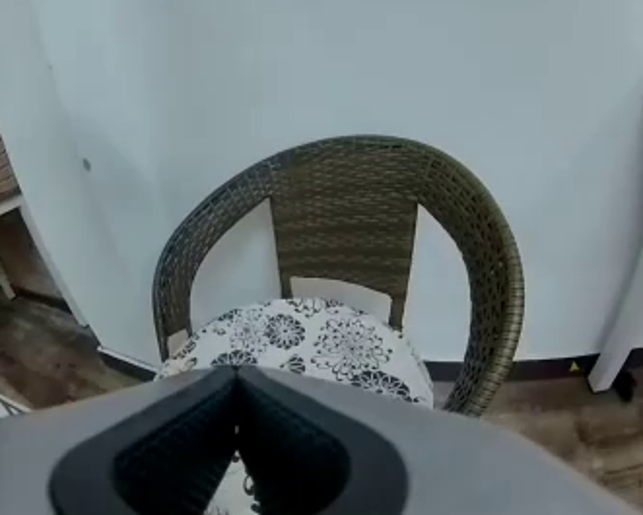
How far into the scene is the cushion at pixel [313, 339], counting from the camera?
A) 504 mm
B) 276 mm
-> A)
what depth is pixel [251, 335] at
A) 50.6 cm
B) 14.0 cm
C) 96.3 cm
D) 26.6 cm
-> A)
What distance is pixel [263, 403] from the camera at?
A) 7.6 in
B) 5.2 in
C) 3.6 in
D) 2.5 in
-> C)
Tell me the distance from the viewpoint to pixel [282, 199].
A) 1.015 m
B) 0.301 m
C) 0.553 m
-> C)
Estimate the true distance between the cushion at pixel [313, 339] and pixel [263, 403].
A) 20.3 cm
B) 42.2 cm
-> B)
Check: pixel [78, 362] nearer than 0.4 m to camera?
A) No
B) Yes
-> A)
